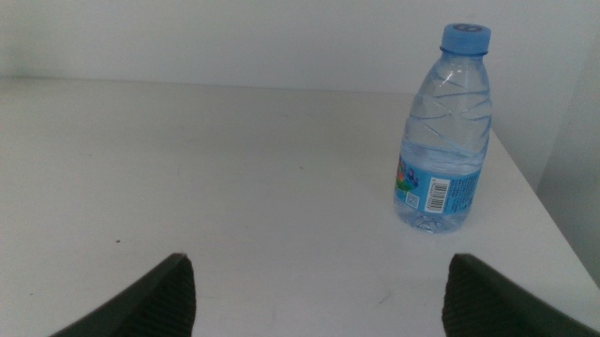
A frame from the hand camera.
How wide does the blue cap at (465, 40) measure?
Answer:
1.2 inches
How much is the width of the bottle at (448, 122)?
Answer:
2.4 inches
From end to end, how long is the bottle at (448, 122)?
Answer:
6.5 inches
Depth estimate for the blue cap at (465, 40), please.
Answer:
11.4 inches
